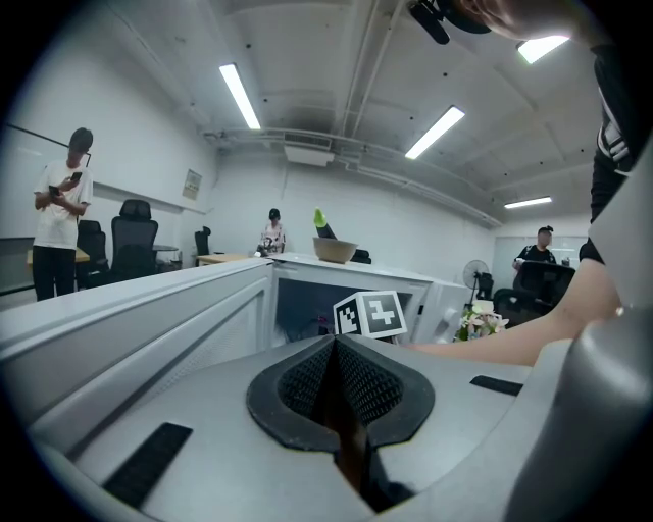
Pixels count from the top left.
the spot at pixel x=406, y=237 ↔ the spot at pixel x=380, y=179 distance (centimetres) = 153
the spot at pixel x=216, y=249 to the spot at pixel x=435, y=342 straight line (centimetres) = 410
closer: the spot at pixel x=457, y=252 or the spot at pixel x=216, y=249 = spot at pixel x=216, y=249
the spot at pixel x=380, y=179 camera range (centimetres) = 336
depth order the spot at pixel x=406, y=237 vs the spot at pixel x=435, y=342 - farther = spot at pixel x=406, y=237
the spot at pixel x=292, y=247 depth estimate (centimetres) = 332
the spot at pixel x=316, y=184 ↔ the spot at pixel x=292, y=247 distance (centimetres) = 152
